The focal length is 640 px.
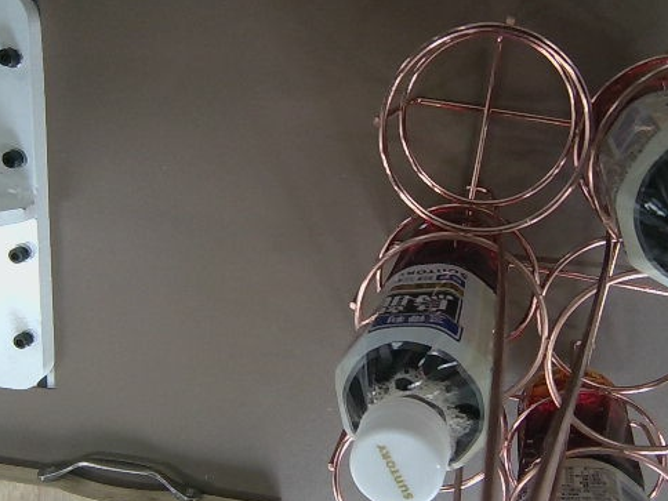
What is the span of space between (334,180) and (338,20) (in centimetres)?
9.3

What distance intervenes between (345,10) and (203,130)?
0.111 m

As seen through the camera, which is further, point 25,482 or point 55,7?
point 25,482

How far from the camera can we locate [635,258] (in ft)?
0.805

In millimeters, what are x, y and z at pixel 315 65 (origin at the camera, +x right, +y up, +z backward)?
(-11, 108, -375)

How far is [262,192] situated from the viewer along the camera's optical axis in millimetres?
402

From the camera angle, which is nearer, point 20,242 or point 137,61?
point 137,61

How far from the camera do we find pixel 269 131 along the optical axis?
390mm

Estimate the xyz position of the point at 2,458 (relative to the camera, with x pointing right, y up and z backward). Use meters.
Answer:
(-0.244, -0.154, -0.488)

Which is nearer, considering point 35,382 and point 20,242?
point 20,242

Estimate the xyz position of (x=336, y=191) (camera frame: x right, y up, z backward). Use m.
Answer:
(0.001, 0.037, -0.395)

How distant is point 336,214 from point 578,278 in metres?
0.154

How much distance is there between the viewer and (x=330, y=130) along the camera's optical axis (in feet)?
1.262

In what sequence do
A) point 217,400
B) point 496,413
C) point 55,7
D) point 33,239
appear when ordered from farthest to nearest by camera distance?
point 217,400 > point 33,239 > point 55,7 > point 496,413

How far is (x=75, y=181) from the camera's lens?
1.365 feet

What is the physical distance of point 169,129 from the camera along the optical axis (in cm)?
39.8

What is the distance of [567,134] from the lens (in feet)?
1.201

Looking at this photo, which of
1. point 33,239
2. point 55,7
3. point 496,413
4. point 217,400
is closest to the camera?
point 496,413

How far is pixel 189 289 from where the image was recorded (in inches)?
16.83

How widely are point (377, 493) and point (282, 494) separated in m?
0.245

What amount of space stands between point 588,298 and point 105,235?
1.018 feet

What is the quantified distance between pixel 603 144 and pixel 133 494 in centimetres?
39.8

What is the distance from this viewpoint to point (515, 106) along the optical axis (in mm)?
366
